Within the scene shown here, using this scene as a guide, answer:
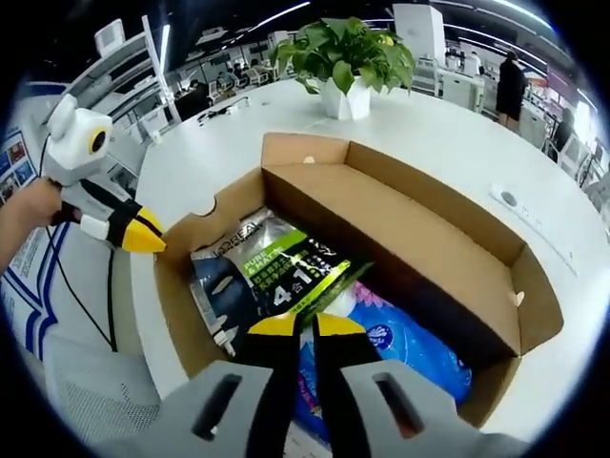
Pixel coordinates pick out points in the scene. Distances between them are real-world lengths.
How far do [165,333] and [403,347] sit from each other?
0.879 feet

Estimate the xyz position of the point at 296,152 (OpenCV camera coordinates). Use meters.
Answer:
(-0.011, -0.091, 0.239)

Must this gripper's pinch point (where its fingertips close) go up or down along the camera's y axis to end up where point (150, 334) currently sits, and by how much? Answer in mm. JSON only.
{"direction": "down", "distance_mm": 96}

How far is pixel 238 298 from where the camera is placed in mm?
150

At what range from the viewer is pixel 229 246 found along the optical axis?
20.2 cm

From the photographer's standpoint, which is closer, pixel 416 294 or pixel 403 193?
pixel 416 294

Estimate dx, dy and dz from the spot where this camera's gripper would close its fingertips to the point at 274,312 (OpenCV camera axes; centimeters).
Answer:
(-3.4, 0.8, 0.9)

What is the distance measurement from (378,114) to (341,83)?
0.749 feet

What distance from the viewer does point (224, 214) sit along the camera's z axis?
207 mm

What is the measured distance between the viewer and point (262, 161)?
0.702 ft

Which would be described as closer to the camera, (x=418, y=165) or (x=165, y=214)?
(x=418, y=165)

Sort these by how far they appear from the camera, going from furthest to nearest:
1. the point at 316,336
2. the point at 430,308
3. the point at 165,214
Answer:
the point at 165,214 > the point at 430,308 > the point at 316,336

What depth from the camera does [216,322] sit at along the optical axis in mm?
163

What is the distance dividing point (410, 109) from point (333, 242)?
2.063ft

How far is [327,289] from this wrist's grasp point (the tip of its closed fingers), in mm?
15

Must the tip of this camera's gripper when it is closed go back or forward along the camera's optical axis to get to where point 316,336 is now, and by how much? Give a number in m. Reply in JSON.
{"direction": "back", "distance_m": 0.046}

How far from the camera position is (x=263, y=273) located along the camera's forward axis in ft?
0.533

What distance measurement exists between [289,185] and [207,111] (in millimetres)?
1282

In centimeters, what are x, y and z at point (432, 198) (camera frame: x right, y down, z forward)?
(16.0, -3.4, 21.7)

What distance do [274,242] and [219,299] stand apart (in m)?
0.073

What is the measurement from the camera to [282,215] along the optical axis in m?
0.219

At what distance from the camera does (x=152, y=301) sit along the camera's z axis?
0.725 feet

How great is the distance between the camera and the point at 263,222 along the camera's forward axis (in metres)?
0.219

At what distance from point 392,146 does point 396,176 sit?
0.531ft

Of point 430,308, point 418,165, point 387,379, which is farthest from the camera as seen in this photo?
point 418,165

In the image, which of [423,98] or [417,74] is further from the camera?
[417,74]

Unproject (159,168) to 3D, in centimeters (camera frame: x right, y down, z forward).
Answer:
(-53.0, -20.7, 56.9)
